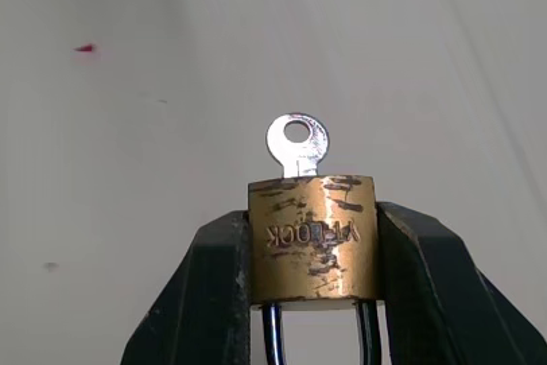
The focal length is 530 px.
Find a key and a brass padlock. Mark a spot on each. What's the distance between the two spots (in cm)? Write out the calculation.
Key: pixel (298, 144), depth ≈ 10.7 cm
Brass padlock: pixel (311, 237), depth ≈ 8.9 cm
Offset in the image plane ≈ 1.7 cm
Depth offset = 10.7 − 8.9 = 1.8 cm
Distance = √(offset in the image plane² + depth offset²) = √(1.7² + 1.8²) = 2.5 cm
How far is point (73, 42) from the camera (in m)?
0.22
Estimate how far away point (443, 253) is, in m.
0.07
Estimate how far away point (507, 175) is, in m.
0.26
